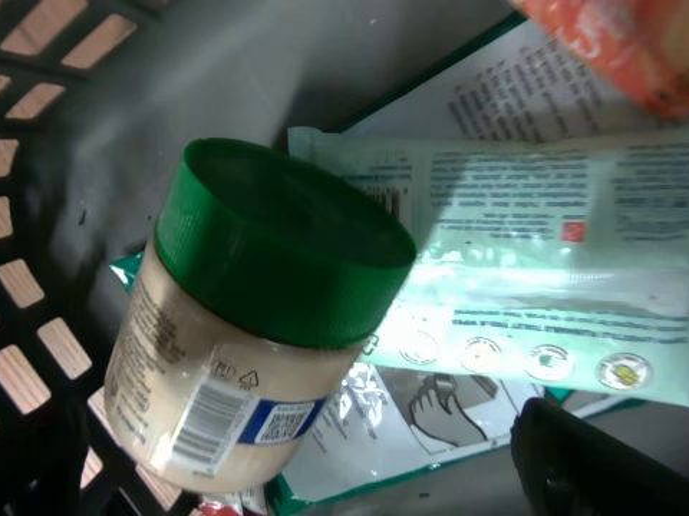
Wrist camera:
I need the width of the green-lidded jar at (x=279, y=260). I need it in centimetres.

approximately 5.6 centimeters

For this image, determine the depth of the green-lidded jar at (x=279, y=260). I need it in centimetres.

approximately 9.3 centimeters

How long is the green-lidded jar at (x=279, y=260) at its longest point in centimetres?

approximately 9.3 centimeters

